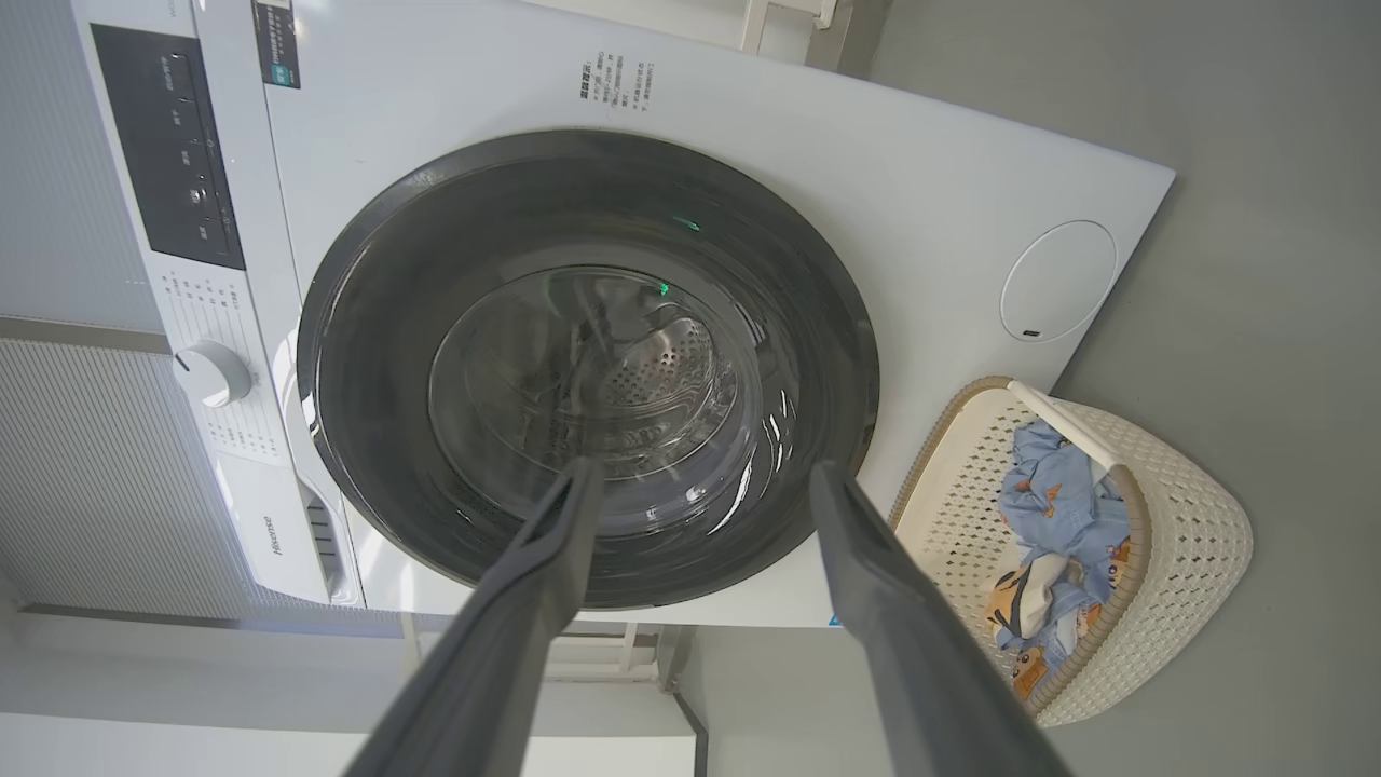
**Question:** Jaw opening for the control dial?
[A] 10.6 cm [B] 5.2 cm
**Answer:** B

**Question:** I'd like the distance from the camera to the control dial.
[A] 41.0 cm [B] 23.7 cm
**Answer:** A

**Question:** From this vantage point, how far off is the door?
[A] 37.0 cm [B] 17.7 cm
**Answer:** A

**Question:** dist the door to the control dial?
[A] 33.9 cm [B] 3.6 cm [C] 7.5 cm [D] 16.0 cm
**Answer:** D

